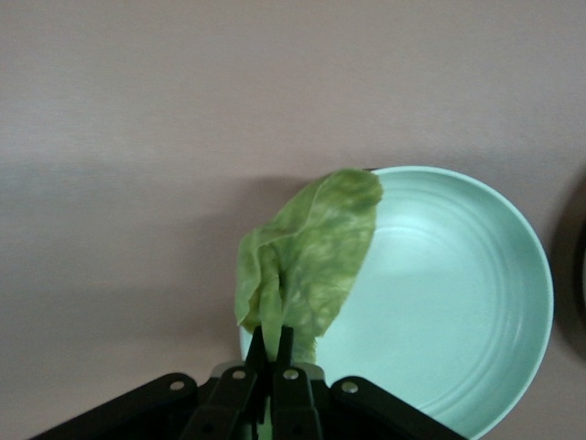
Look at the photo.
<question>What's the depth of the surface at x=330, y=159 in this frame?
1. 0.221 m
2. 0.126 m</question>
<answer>1.</answer>
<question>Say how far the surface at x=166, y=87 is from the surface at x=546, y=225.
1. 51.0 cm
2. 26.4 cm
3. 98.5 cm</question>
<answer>2.</answer>
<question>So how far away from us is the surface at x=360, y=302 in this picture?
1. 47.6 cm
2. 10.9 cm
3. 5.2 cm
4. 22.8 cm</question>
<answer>4.</answer>
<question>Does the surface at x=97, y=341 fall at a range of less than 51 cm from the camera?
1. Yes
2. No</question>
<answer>1.</answer>
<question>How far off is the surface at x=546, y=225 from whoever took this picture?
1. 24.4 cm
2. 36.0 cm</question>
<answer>1.</answer>
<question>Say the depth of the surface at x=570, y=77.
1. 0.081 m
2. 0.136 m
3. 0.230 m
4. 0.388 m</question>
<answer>3.</answer>
